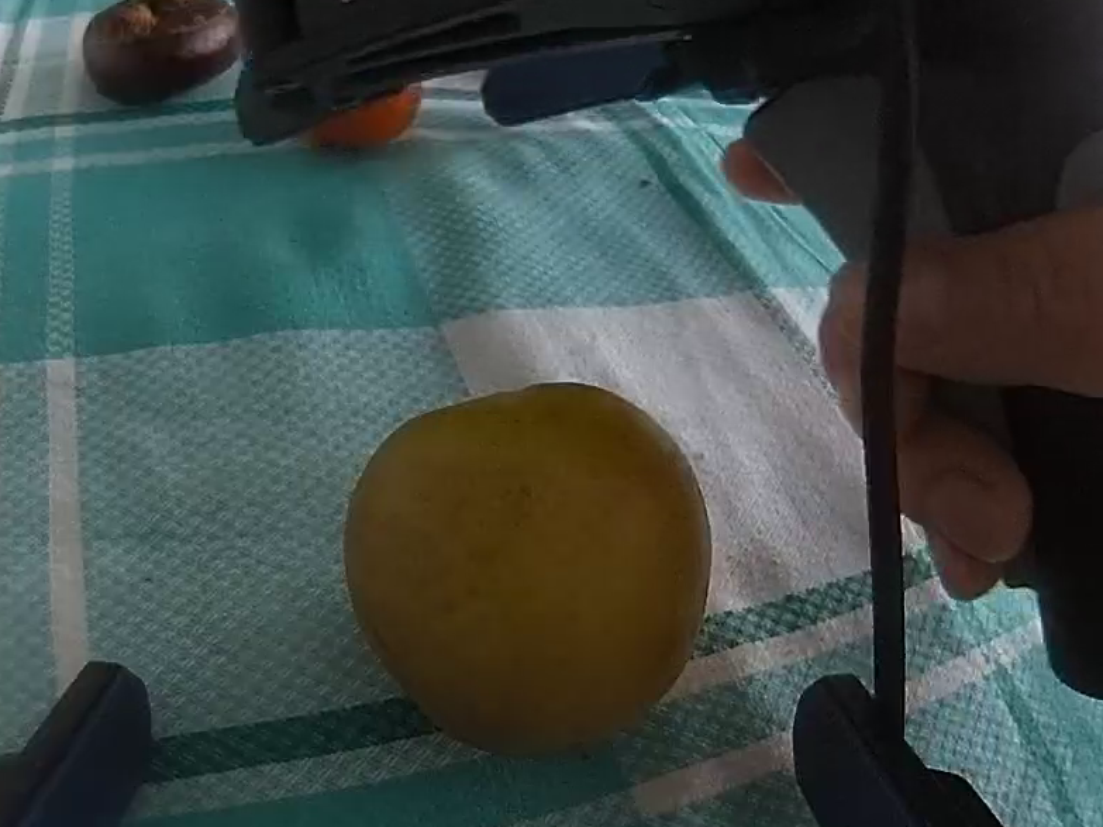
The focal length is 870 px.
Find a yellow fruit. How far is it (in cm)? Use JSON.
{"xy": [528, 565], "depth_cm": 9.4}
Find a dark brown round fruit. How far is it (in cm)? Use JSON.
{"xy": [162, 44], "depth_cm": 20.5}
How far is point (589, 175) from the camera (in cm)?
22.3
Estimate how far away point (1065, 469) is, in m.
0.097
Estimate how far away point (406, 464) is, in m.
0.103
